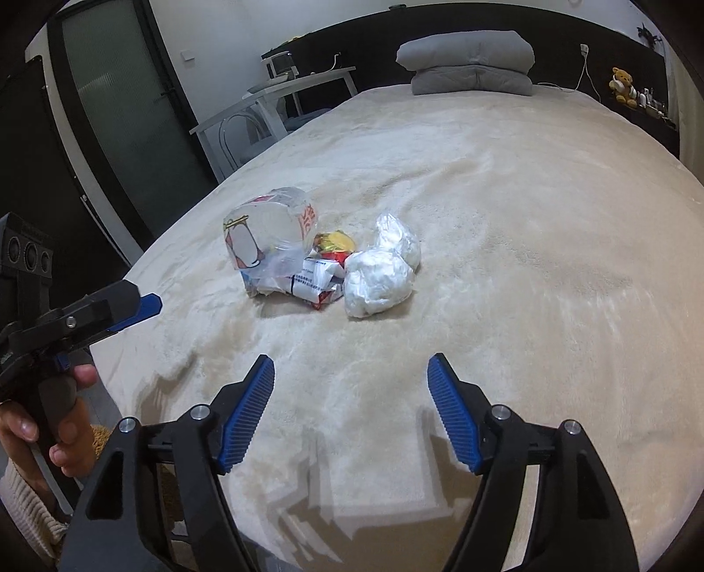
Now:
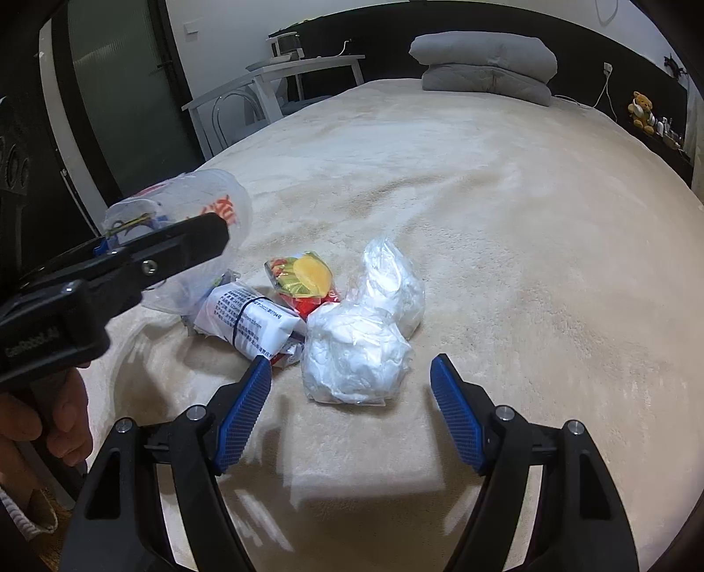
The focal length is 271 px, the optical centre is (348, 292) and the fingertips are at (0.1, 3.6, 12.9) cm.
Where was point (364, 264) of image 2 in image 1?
[377, 228]
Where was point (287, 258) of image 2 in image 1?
[323, 233]
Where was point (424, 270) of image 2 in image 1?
[420, 235]
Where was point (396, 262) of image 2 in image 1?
[397, 223]
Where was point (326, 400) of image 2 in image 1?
[361, 313]
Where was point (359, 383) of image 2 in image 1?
[382, 289]
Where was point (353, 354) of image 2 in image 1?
[376, 270]
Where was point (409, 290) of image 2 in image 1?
[408, 240]
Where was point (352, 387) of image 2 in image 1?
[378, 293]
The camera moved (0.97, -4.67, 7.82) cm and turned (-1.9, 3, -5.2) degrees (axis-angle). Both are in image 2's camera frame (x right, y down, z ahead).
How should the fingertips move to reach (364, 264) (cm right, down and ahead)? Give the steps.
Same point in image 1: (377, 228)
Lens distortion: small
Corrected for the turn = (377, 228) rotated by (1.9, -3, 5.2) degrees = (369, 221)
Parallax in y = 221 − 264 = -43 px
Pixels from centre = 221 − 292 = -71 px
Depth = (focal length × move down − pixels from centre × move ahead) / parallax = (271 × (-4.67) − (-71) × 7.82) / (-43) = (-1265.57 − (-555.22)) / (-43) = -710.35 / (-43) = 16.5 cm
Right of the camera = (x − centre x) × depth / focal length = (364 − 348) × 16.5 / 271 = 1.0 cm
Down from the camera = (y − centre y) × depth / focal length = (264 − 292) × 16.5 / 271 = -1.7 cm
Offset = (right, down, depth) − fingertips = (1.0, -1.7, 16.5) − (0.1, 3.6, 12.9) = (0.9, -5.3, 3.6) cm
If I closed now, would that point be between the fingertips? no
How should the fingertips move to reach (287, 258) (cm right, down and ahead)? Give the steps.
Same point in image 1: (323, 233)
Lens distortion: small
Corrected for the turn = (323, 233) rotated by (1.9, -3, 5.2) degrees = (314, 220)
Parallax in y = 220 − 258 = -38 px
Pixels from centre = 220 − 292 = -72 px
Depth = (focal length × move down − pixels from centre × move ahead) / parallax = (271 × (-4.67) − (-72) × 7.82) / (-38) = (-1265.57 − (-563.04)) / (-38) = -702.53 / (-38) = 18.5 cm
Right of the camera = (x − centre x) × depth / focal length = (287 − 348) × 18.5 / 271 = -4.2 cm
Down from the camera = (y − centre y) × depth / focal length = (258 − 292) × 18.5 / 271 = -2.3 cm
Offset = (right, down, depth) − fingertips = (-4.2, -2.3, 18.5) − (0.1, 3.6, 12.9) = (-4.3, -5.9, 5.6) cm
If I closed now, would that point be between the fingertips? no
